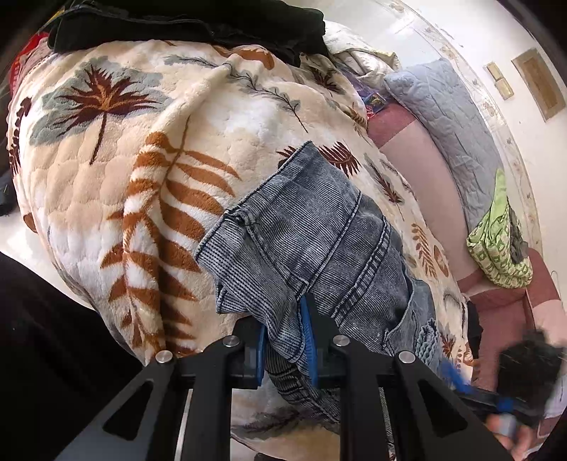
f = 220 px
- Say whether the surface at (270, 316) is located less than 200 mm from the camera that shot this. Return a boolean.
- true
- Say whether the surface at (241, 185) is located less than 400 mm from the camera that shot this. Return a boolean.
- true
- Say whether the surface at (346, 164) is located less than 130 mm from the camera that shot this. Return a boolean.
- false
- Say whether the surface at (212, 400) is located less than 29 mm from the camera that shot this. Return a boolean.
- false
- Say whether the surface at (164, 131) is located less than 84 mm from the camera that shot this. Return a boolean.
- false
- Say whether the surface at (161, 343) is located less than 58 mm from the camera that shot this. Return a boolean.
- false
